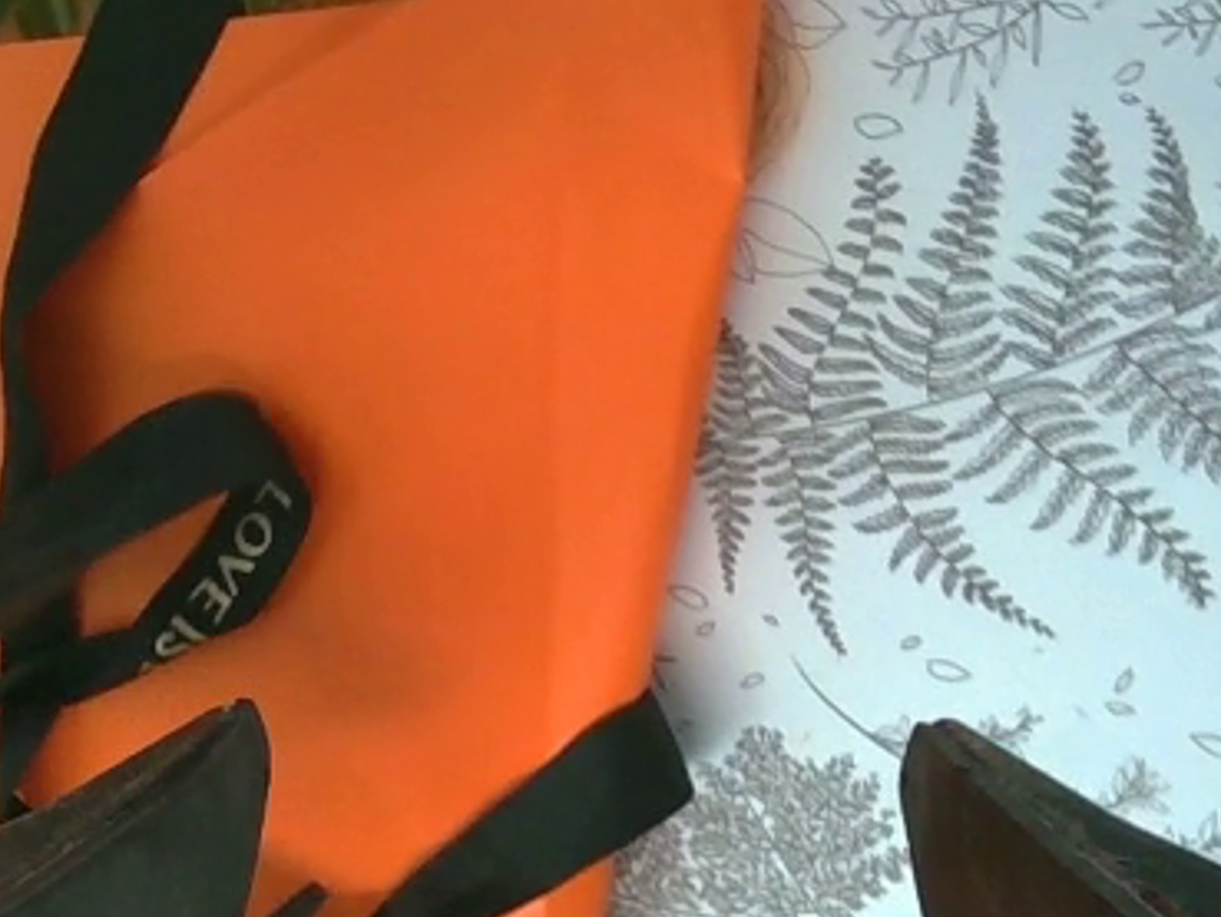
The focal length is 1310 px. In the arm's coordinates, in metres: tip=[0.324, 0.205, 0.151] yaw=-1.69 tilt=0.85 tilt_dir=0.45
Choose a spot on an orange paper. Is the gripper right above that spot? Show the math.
Orange paper: at (431, 220)
Going straight down, the gripper lands at: (941, 566)
Error right in the image ≈ -0.096 m
Error up in the image ≈ 0.069 m
Image right, in the arm's axes = (cos(yaw), sin(yaw)) = (cos(-1.69), sin(-1.69)) = (-0.119, -0.993)
Image up, in the arm's axes = (-sin(yaw), cos(yaw)) = (0.993, -0.119)
Move = error right * image right + error up * image up = -0.096 * (-0.119, -0.993) + 0.069 * (0.993, -0.119) = (0.080, 0.087) m
Target = tip + move = (0.324, 0.205) + (0.080, 0.087) = (0.404, 0.292) m
Length of the move = sqrt(0.080^2 + 0.087^2) = 0.118 m
Lined up (within 0.02 m)? 0.118 >= 0.02, so no
